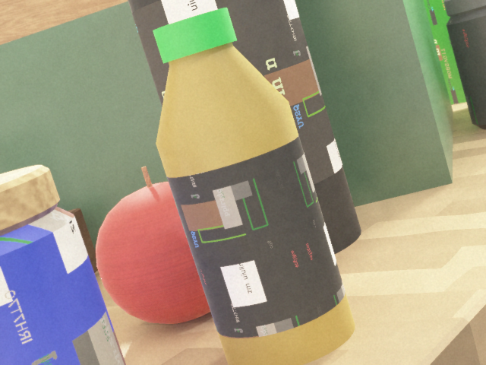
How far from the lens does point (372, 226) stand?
1.597 ft

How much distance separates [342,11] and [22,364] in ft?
1.092

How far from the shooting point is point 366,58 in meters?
0.523

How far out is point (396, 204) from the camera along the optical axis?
520 mm

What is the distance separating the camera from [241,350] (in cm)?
32.6

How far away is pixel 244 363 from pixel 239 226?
57 mm

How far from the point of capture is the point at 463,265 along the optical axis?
0.373 meters

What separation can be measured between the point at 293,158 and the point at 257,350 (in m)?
0.074

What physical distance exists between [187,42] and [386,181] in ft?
0.845

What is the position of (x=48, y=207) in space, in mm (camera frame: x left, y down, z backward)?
(64, 8, -276)

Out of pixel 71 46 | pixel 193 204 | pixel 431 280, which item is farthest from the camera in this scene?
pixel 71 46

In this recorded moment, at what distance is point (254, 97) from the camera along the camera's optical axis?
0.312m

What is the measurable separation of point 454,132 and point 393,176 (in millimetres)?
184

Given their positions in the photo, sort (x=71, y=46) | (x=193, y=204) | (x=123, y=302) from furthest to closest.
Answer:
(x=71, y=46) → (x=123, y=302) → (x=193, y=204)

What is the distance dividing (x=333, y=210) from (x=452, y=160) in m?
0.170

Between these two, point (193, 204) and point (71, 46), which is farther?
point (71, 46)

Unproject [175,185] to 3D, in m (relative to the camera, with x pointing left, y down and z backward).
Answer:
(0.026, 0.001, -0.322)

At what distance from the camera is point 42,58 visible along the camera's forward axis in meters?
0.575

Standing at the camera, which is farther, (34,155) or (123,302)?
(34,155)

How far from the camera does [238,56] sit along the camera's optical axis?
32.1cm

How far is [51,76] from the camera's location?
57.7cm

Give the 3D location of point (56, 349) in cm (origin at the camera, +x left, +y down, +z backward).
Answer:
(5.9, 5.3, -26.6)

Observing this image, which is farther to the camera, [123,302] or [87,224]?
[87,224]
